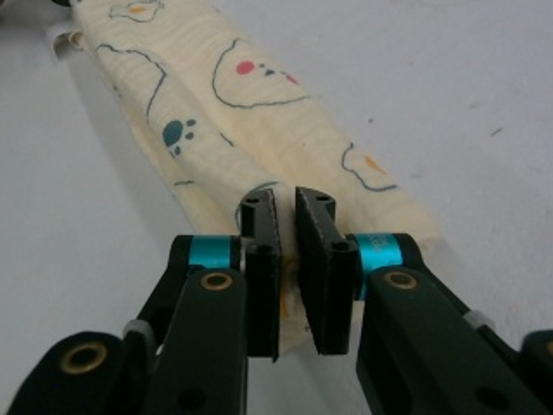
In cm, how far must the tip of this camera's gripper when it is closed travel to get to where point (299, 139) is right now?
3.9

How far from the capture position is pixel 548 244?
11.7 centimetres

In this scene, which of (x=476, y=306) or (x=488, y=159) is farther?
(x=488, y=159)

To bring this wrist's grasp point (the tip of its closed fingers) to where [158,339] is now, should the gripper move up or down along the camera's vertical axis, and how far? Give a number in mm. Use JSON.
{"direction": "down", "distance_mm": 18}

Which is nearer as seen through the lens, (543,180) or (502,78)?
(543,180)

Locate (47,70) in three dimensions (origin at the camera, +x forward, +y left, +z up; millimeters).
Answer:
(246, 159, 95)

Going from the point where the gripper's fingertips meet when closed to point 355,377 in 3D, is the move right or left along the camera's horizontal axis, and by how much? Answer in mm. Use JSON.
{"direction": "right", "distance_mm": 23}

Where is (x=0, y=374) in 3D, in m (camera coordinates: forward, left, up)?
(0.135, 0.106, -0.064)

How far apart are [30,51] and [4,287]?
20.2 centimetres

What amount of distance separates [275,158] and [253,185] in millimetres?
28

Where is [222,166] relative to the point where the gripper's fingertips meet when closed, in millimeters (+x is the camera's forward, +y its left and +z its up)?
(8, 17, 20)

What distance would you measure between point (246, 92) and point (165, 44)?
60 mm

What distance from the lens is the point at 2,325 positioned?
14.6 centimetres

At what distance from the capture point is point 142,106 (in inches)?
6.32

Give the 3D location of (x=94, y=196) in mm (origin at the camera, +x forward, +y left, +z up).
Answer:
(171, 87, 5)

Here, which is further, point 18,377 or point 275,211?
point 18,377

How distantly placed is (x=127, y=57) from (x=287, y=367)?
15.9cm

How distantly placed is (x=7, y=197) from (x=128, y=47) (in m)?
0.102

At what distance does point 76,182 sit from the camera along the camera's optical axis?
179 millimetres

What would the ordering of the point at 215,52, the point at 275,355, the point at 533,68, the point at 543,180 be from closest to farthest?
the point at 275,355
the point at 543,180
the point at 533,68
the point at 215,52

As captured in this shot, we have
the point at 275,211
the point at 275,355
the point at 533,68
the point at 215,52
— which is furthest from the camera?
the point at 215,52

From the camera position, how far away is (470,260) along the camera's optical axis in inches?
4.69

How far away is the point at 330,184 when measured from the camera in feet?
0.386

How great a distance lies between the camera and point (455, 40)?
6.63 inches

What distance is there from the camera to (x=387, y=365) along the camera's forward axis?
2.52 inches

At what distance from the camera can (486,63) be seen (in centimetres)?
15.8

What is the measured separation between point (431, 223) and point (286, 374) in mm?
62
